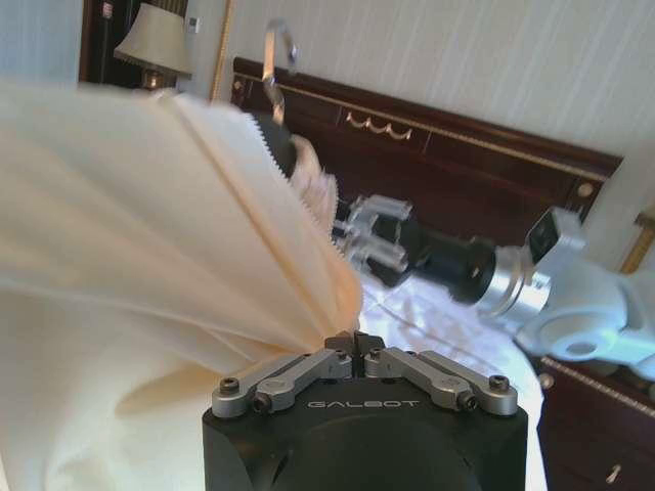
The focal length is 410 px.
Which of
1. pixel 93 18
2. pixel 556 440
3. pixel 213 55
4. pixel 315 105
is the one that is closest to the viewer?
pixel 556 440

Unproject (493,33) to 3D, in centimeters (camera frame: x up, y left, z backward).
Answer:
(91.0, -68.5, -166.9)

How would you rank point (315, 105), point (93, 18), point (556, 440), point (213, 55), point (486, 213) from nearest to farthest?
1. point (556, 440)
2. point (486, 213)
3. point (315, 105)
4. point (213, 55)
5. point (93, 18)

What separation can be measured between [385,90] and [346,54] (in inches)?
11.30

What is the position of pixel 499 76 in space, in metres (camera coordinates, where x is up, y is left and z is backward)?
(0.738, -0.718, -1.688)

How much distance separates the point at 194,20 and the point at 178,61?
13.36 inches

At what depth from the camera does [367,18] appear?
1.929m

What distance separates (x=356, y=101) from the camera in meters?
1.961

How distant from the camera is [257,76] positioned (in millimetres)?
2232

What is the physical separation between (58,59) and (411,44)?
8.600ft

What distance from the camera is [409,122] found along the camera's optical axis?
1852mm

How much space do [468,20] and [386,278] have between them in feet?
5.768

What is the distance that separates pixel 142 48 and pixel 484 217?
204.6 cm

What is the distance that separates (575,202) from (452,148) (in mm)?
536

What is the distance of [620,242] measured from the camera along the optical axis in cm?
153.8

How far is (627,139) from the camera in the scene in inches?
58.97

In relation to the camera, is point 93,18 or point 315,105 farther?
point 93,18

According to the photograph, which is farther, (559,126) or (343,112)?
(343,112)

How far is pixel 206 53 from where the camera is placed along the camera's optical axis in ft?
8.104

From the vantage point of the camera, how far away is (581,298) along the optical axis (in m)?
0.369

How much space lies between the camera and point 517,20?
1.621 m

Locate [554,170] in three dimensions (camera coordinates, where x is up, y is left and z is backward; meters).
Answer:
(0.320, -0.889, -1.586)

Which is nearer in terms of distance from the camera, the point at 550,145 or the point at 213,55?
the point at 550,145
